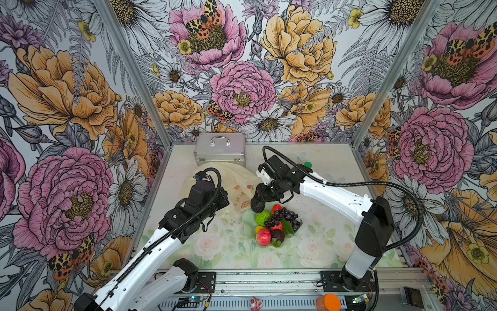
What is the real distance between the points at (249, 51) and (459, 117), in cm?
81.7
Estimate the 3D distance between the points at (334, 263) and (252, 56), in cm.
96.1
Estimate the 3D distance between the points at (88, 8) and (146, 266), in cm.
86.9
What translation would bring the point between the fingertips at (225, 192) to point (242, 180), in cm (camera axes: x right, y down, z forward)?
5.7, -3.3, 12.9
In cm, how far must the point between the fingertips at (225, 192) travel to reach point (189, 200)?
22.6
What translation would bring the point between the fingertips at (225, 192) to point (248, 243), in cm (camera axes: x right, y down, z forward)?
8.6, 23.4, 8.3
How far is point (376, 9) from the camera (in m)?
0.768
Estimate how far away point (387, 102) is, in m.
0.994
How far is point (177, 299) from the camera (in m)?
0.723
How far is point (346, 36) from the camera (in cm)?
83.0
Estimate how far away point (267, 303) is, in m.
0.713
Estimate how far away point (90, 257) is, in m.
0.677
